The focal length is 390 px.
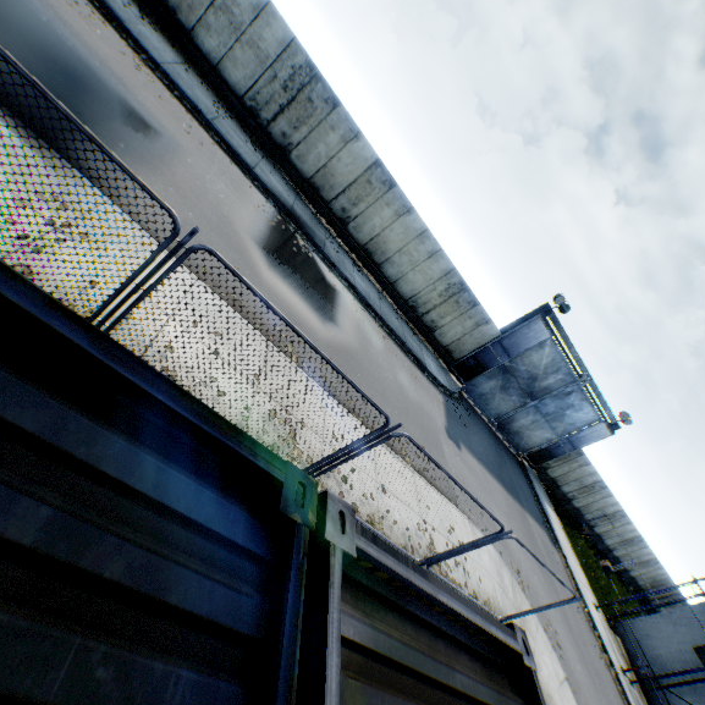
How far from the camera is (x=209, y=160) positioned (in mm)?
11354

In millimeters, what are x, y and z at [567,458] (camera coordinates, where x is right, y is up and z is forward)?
(14997, -7413, 27418)

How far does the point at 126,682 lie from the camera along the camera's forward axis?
1.11 metres

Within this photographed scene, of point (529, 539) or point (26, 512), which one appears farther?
point (529, 539)

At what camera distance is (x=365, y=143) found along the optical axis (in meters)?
15.6

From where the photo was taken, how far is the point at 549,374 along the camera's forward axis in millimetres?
22560

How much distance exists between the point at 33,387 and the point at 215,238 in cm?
868

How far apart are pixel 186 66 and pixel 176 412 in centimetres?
1634

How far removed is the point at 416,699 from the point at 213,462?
166 centimetres

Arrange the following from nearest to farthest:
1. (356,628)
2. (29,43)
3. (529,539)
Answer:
(356,628), (29,43), (529,539)

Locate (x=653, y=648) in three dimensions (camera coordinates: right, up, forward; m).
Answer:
(15.49, -15.24, 20.26)

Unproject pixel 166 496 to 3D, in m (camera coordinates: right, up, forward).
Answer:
(-0.72, -0.56, 1.51)

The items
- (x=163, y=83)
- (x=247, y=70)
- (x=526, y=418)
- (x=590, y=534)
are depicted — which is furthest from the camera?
(x=590, y=534)

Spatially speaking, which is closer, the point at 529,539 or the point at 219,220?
the point at 219,220

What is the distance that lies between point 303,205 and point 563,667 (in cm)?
1889

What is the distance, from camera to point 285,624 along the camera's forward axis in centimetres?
150

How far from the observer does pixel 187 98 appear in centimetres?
1214

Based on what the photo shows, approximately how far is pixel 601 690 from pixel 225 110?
25.7 metres

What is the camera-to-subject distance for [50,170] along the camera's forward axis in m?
5.90

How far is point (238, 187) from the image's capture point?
12070 mm

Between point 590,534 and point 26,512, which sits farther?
point 590,534

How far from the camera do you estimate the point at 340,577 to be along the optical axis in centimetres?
189

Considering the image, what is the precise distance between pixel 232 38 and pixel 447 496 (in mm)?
17190
